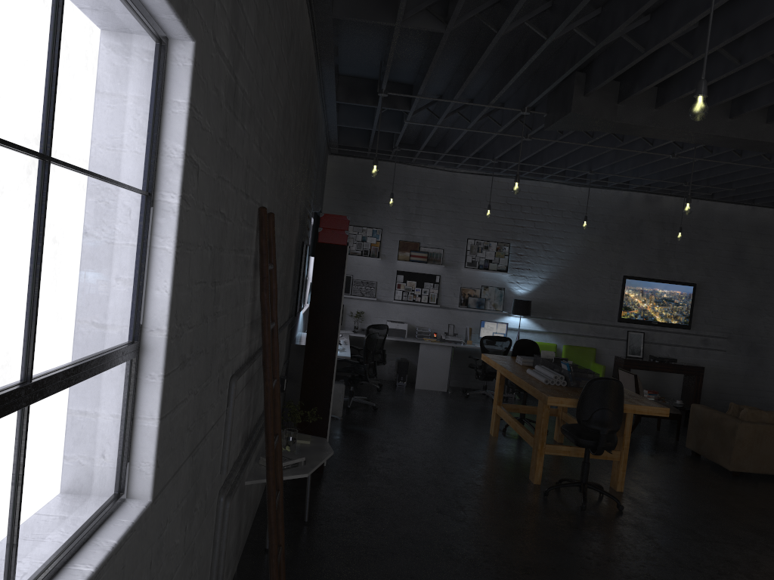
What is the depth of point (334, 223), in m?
5.909
